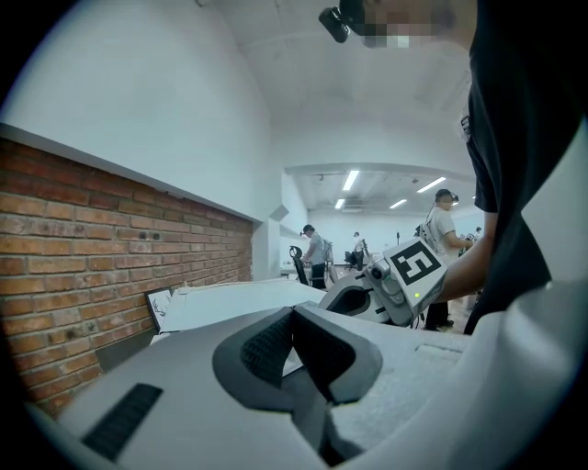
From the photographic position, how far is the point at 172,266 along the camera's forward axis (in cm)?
56.8

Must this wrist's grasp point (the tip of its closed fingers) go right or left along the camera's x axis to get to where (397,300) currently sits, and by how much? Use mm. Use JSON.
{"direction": "right", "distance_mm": 126}

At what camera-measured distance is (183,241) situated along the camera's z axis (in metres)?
0.647

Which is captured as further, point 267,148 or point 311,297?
point 267,148

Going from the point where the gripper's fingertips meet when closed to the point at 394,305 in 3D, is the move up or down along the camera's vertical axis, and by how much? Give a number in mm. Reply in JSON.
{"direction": "down", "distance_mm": 38}

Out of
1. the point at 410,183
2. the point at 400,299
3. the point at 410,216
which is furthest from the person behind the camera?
the point at 410,216

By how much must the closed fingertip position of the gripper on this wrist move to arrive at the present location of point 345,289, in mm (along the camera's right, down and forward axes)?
(74, 33, 96)

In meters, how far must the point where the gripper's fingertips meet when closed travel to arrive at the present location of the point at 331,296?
0.126

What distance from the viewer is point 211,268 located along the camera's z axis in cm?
86.6

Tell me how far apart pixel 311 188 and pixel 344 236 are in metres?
2.116

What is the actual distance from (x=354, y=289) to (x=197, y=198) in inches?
32.05

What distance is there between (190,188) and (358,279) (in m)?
0.758

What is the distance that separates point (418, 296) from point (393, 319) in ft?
0.142

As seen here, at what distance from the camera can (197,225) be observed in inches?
29.72

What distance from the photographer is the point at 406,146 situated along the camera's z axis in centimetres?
131.9

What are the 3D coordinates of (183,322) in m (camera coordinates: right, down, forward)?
(-0.215, 0.168, 0.200)

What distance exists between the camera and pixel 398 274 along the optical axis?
5.99 inches

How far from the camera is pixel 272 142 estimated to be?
163.6 cm

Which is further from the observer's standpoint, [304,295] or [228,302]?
[304,295]

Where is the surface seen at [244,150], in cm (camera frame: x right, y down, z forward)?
(-42.4, -74.1, 104.5)

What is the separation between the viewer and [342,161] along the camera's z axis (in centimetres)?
146.0

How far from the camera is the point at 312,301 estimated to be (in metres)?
0.354

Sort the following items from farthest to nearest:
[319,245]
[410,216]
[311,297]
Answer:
[410,216] → [319,245] → [311,297]

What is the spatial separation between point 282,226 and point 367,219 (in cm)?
392.0

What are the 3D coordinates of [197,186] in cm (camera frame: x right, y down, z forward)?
(-49.0, -24.9, 59.6)

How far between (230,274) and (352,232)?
473.0 centimetres

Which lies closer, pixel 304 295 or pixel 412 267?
pixel 412 267
